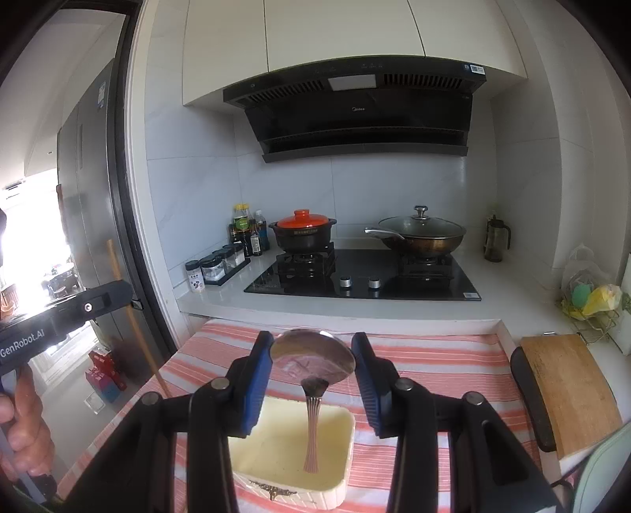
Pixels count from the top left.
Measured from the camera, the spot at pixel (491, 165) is 79 centimetres away.
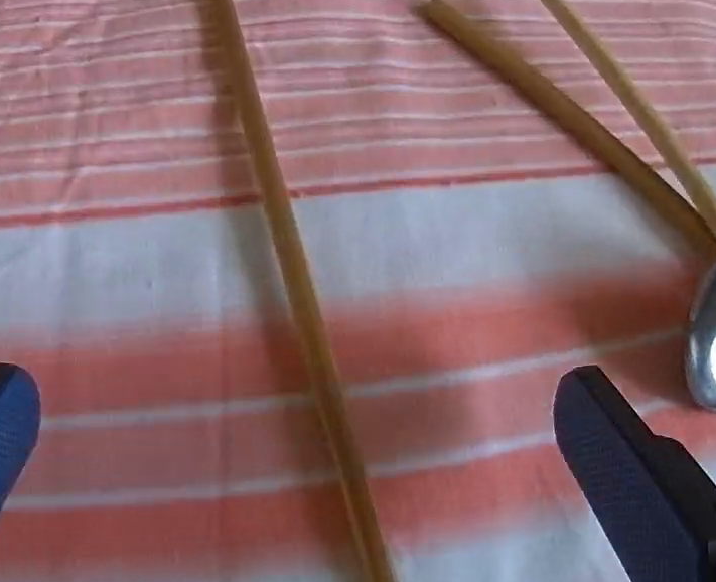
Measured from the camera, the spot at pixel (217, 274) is 13 centimetres away.
